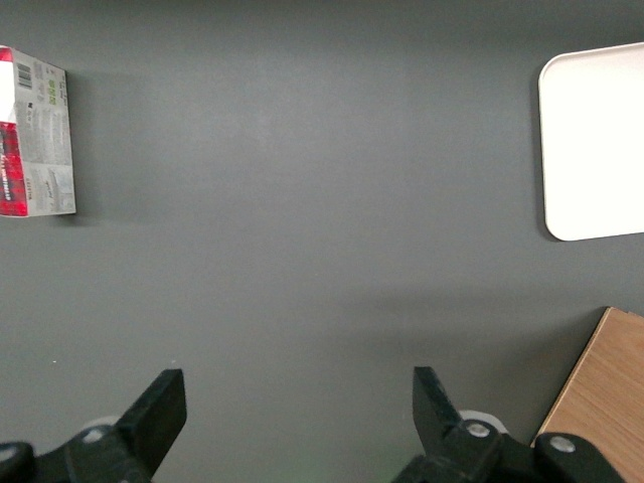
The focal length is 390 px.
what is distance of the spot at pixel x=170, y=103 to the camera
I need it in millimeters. 581 mm.
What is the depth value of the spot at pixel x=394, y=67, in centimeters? 56.0 cm.
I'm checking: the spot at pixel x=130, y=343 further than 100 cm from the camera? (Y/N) N.
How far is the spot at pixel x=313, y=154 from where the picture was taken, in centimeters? 58.3 cm.
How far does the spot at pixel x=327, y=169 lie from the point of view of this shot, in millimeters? 585 mm.
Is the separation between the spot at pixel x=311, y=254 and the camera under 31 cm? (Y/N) N.
